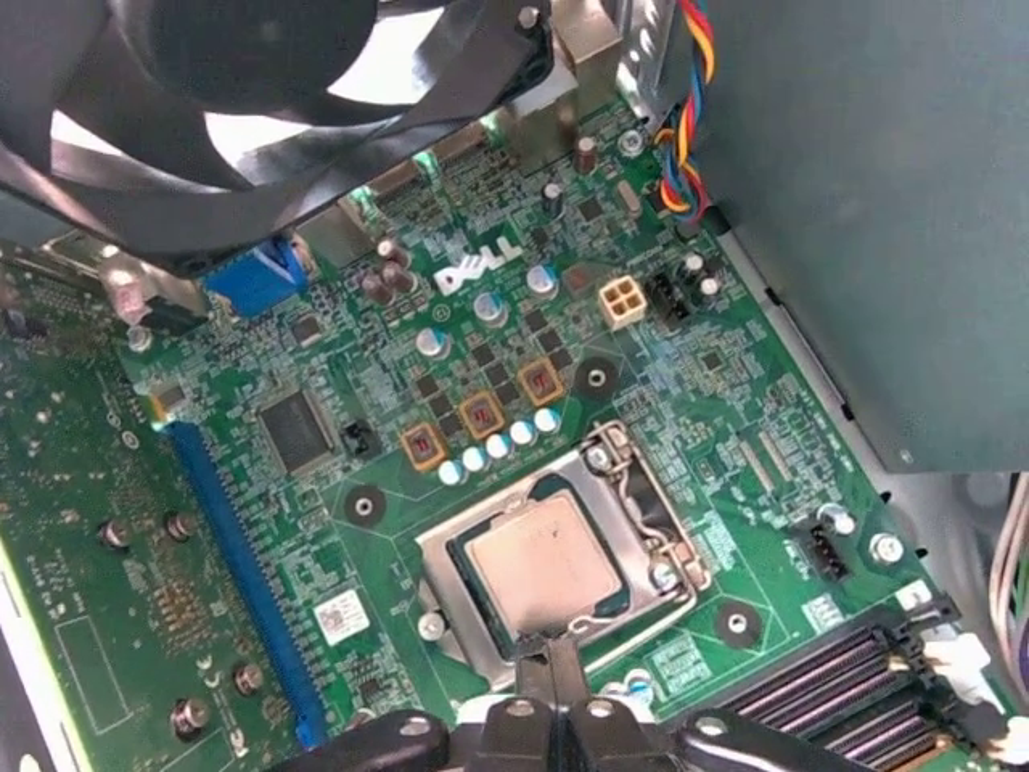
In 'the chip located at (298, 435) is ___ the camera than the black fan', which phrase, farther from or closer to, would make the sentence right?
farther from
Does the black fan fall short of being as close to the camera as the chip located at (298, 435)?
no
Within the frame, could more equal-width items be lined up side by side to the right of the black fan than to its left?
yes
